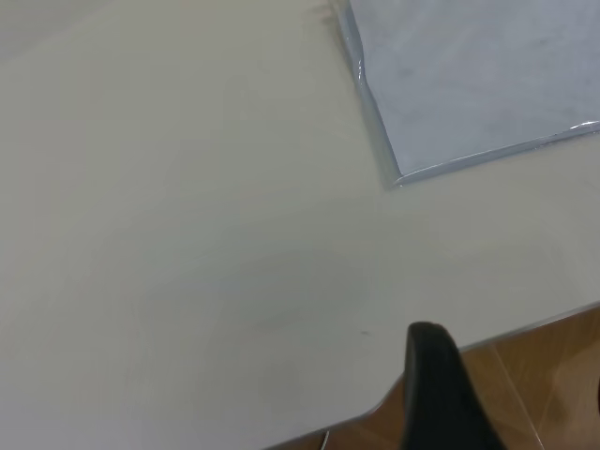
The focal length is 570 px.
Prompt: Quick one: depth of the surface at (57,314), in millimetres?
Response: Around 513 millimetres

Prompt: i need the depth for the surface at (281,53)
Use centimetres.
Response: Around 62.5 centimetres

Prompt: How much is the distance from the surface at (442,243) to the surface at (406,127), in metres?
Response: Around 0.127 metres

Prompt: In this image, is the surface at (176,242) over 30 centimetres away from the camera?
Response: Yes

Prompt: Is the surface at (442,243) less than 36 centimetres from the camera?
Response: No

